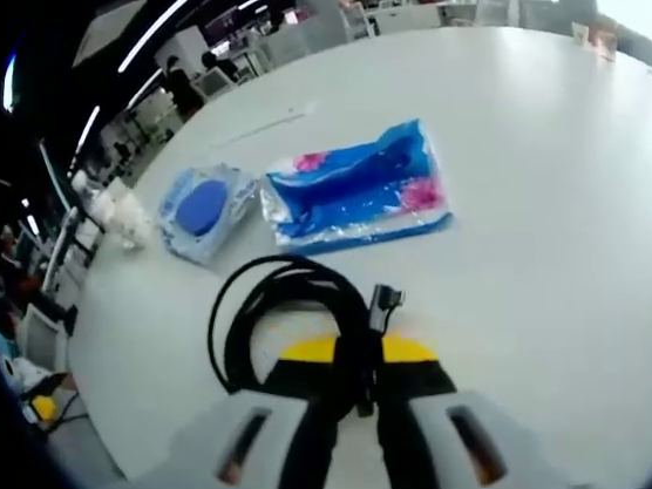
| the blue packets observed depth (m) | 0.184 |
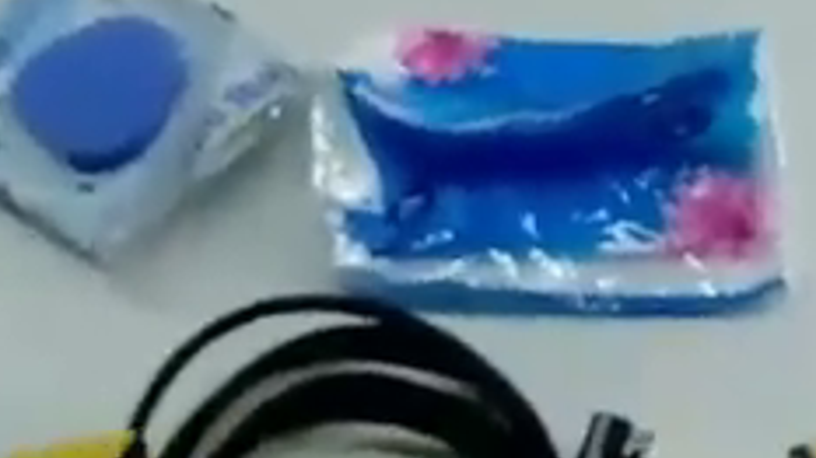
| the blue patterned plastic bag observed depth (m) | 0.216 |
